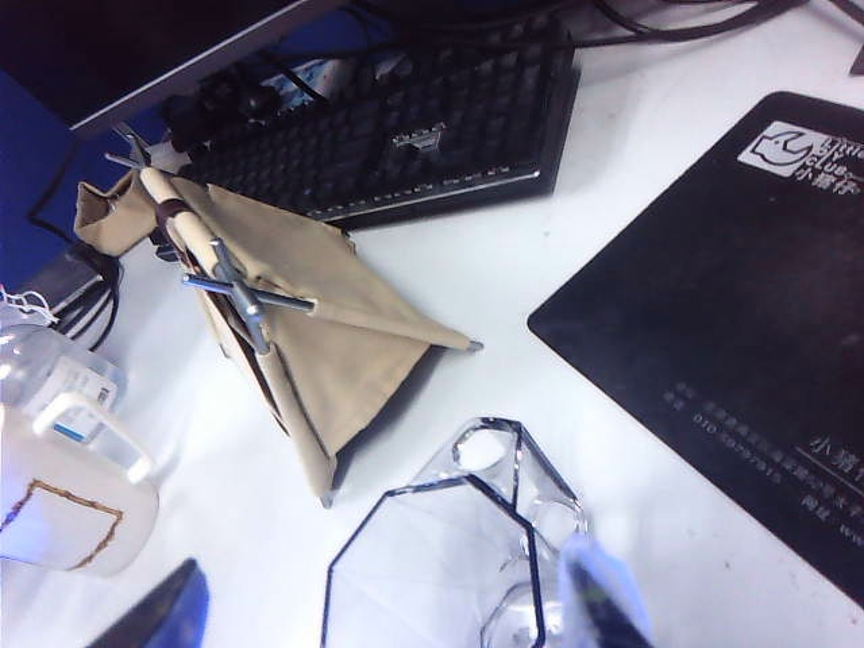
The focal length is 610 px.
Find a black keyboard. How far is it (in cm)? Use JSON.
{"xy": [461, 127], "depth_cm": 43.1}
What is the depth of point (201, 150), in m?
0.658
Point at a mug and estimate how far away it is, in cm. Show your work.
Pixel: (78, 509)
Opposite edges: (78, 394), (78, 569)
Apparent span = 569 - 394 = 175 px
Real span ≈ 11.1 cm
Distance = focal length · real span / apparent span = 610 · 11.1 / 175 = 38.7 cm
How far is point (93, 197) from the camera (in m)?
0.747
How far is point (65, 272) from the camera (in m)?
0.658
